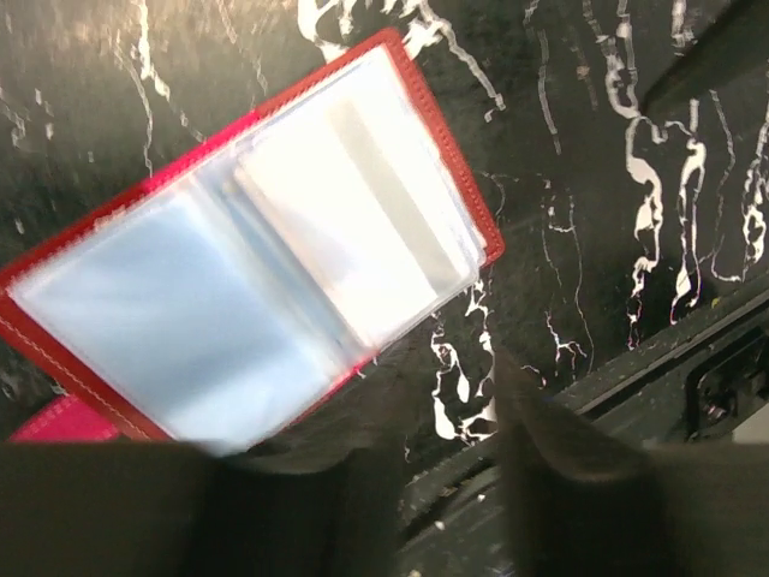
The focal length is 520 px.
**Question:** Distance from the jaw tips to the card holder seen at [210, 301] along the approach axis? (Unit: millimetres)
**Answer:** About 27 mm.

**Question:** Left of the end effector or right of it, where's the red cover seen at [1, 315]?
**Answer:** Left.

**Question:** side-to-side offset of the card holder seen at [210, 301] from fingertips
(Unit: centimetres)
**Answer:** Left 8.1 cm.

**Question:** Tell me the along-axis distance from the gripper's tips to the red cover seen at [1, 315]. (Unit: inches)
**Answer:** About 0.4 in.

